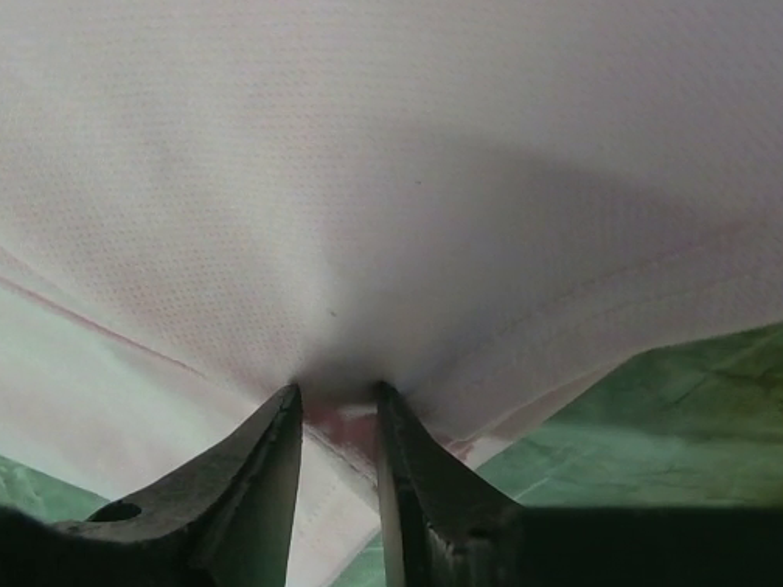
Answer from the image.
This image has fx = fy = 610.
the cloth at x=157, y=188 forward distance from tips along the tool axis: 2.3 centimetres
the cloth side-to-side offset from the fingertips: left by 3.8 centimetres
